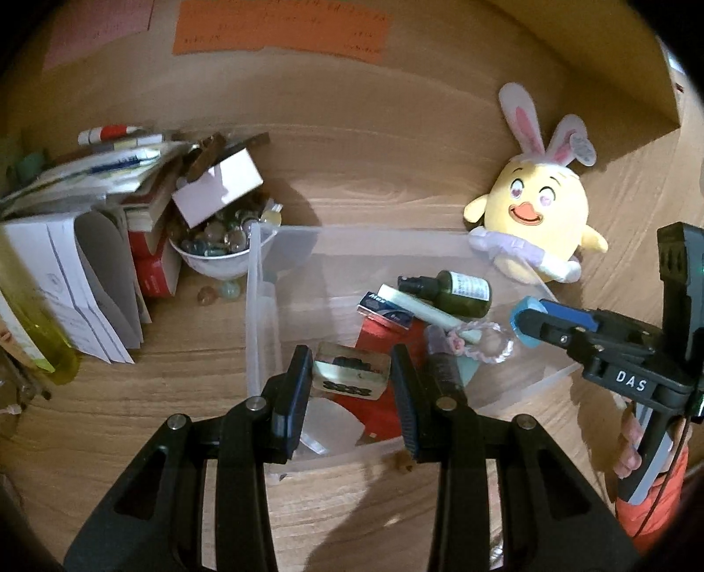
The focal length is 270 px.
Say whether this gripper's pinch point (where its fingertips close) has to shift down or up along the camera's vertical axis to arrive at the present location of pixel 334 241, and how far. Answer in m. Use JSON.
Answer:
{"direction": "up", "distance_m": 0.069}

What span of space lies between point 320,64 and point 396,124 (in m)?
0.11

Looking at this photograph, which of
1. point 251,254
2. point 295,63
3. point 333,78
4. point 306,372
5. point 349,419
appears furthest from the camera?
point 333,78

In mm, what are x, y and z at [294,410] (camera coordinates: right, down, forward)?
(-19, 42, 81)

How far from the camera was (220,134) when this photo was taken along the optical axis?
187mm

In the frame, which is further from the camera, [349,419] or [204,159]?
[204,159]

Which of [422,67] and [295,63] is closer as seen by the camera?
[295,63]

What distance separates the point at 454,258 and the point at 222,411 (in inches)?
9.89

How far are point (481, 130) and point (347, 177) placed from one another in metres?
0.20

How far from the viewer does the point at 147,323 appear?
190 mm

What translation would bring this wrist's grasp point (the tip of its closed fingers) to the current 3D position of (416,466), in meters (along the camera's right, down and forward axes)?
(0.046, 0.092, 0.023)

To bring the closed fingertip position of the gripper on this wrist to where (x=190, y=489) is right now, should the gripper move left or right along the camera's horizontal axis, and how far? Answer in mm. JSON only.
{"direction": "left", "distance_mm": 42}

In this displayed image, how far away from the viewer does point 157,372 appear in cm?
16.3

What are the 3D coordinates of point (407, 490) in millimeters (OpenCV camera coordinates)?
(37, 138, 140)

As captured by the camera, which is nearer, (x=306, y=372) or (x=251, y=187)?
(x=306, y=372)

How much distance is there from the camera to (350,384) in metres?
0.12

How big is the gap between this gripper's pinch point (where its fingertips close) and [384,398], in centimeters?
5.0

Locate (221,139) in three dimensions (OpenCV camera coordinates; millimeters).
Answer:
(-110, -123, 185)

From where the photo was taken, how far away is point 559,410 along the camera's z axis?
19.5cm

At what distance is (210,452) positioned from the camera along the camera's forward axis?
6.5 centimetres

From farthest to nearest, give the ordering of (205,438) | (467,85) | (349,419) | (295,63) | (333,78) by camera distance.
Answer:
1. (467,85)
2. (333,78)
3. (295,63)
4. (349,419)
5. (205,438)

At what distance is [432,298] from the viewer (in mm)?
248

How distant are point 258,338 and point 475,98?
0.36 m

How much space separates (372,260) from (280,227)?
0.09m

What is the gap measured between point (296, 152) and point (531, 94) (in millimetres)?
349

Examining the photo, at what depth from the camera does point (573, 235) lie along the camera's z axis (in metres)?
0.25

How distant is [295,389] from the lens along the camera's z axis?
0.09 m
